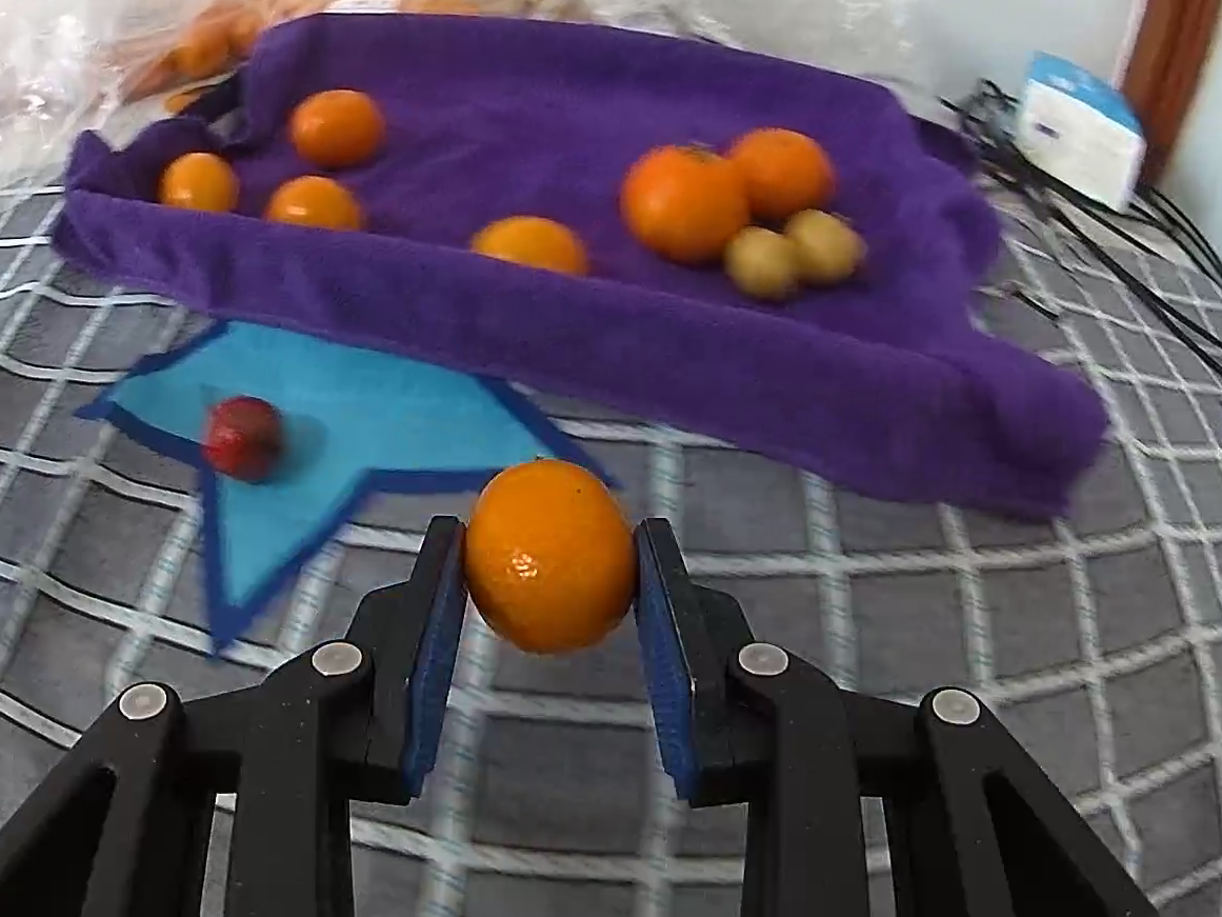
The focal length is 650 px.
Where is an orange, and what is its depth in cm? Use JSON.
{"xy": [549, 570], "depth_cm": 10.2}
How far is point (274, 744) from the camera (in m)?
0.058
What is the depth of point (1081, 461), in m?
0.142
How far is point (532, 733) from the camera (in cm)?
12.3
